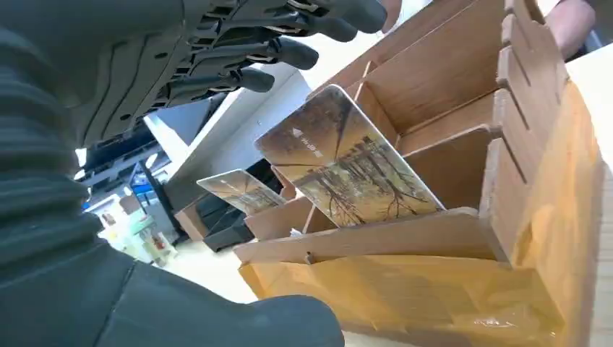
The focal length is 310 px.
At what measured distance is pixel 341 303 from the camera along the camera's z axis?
178mm

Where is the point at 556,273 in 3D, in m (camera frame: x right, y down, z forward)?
(0.083, 0.032, 0.105)

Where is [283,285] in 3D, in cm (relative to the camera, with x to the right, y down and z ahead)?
(-2.2, 7.4, 21.7)

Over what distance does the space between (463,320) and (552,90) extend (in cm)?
11.8

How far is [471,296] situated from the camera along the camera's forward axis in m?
0.111

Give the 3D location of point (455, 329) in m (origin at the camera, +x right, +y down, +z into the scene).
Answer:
(0.059, 0.063, 0.129)

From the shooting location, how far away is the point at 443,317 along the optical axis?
0.129 metres

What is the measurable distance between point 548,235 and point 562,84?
0.105 meters

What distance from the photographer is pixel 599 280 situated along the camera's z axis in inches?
5.60

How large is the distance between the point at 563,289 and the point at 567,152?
69 mm

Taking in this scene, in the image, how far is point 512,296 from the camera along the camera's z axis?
10.2cm

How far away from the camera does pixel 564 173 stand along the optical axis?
132mm

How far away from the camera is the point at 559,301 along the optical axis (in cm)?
10.1

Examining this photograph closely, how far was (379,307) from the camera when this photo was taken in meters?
0.156

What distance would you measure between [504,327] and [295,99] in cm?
56.0

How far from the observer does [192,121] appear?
0.624 meters

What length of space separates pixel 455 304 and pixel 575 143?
10.7 cm
